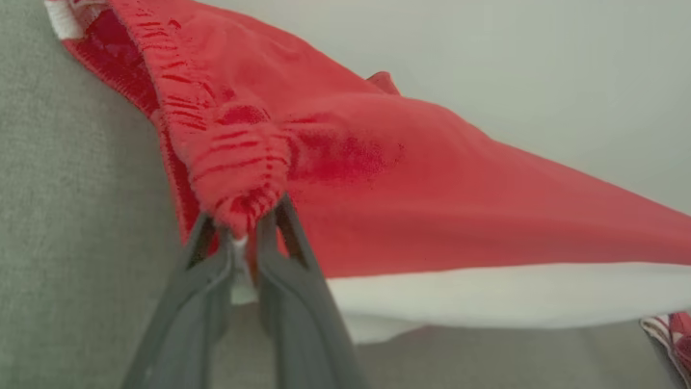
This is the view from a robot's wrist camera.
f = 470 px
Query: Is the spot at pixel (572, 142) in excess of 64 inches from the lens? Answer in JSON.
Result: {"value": false}
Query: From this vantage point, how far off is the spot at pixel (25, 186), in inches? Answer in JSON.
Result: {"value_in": 5.1}
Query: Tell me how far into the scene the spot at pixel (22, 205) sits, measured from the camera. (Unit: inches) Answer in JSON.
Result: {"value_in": 4.9}
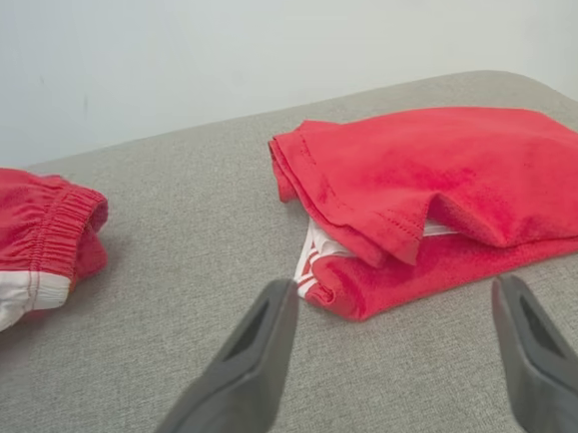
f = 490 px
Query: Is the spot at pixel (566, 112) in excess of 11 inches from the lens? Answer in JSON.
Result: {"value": true}
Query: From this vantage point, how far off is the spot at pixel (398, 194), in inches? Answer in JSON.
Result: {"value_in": 10.3}
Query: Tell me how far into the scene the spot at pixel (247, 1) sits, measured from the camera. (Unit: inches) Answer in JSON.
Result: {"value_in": 24.9}
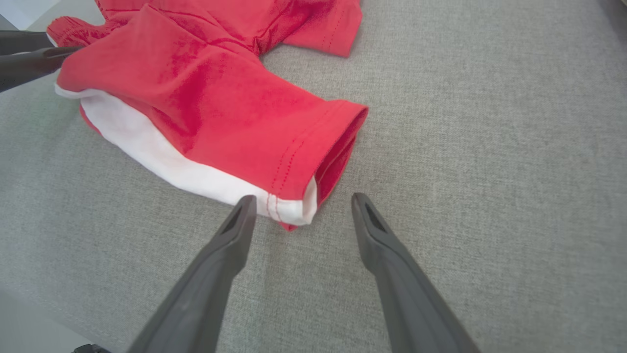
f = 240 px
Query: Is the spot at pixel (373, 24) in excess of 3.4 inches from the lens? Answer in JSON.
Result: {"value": true}
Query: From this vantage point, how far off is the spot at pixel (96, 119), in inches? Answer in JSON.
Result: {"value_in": 6.8}
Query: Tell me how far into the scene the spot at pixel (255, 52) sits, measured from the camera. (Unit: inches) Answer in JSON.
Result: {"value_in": 6.5}
